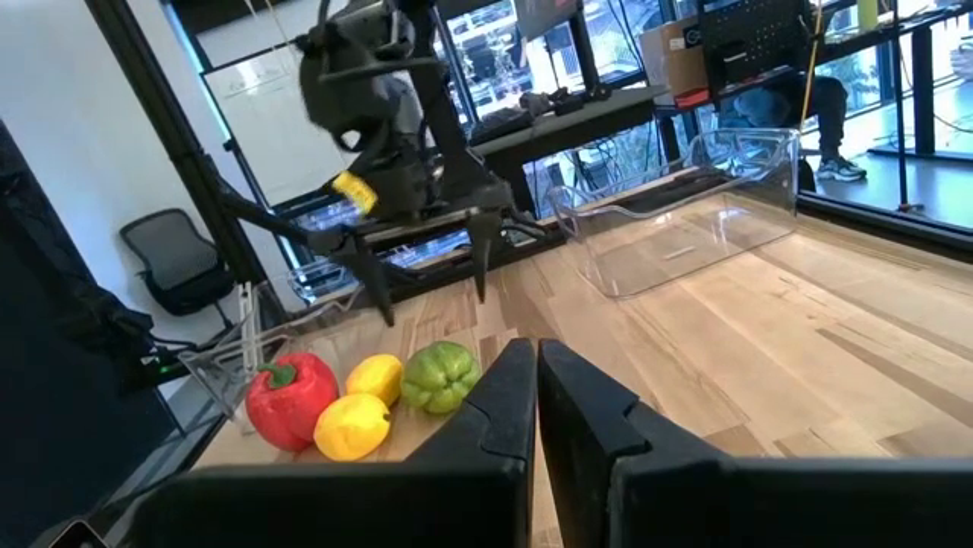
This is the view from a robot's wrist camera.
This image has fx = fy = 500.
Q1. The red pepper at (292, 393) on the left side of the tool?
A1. Yes

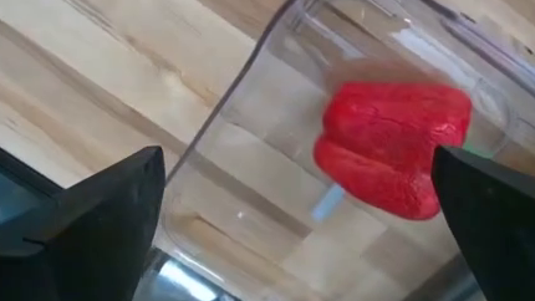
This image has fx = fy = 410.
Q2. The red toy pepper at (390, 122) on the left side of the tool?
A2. No

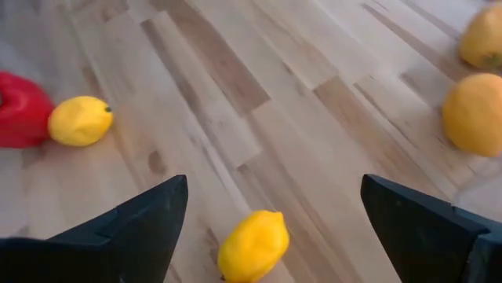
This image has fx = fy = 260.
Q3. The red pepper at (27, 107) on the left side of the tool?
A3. Yes

